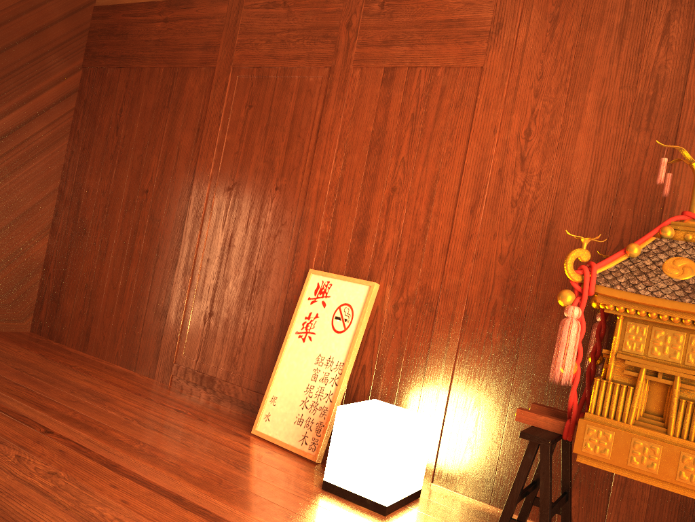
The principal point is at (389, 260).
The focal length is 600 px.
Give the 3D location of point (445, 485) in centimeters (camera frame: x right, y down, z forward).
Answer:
(23, 93, 248)

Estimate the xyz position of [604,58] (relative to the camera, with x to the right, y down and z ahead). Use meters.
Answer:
(0.84, -0.79, 2.35)

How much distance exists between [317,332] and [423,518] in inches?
37.4

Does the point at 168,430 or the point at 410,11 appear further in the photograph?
the point at 410,11

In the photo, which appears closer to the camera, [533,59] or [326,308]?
[533,59]

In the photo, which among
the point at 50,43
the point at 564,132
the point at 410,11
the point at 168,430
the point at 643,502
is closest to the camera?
the point at 643,502

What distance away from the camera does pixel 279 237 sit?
305 centimetres

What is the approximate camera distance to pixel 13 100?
367 cm

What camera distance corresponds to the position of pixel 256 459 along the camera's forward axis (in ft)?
7.95

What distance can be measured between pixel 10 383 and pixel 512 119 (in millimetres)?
2573

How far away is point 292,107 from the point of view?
3.10 meters

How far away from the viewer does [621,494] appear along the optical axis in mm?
2148

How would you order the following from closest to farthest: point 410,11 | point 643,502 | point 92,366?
point 643,502
point 410,11
point 92,366

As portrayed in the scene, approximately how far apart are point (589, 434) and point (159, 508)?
132 cm

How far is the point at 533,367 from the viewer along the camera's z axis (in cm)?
235

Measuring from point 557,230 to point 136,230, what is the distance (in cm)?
248

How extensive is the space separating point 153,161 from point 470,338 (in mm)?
2234

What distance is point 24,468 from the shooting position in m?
1.94

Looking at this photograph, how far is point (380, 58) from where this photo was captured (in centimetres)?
285

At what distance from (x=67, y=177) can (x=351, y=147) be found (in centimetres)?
222

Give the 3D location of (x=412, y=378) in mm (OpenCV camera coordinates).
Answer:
(99, 508, 2601)

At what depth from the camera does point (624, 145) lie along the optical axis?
2.28m

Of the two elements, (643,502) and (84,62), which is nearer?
(643,502)
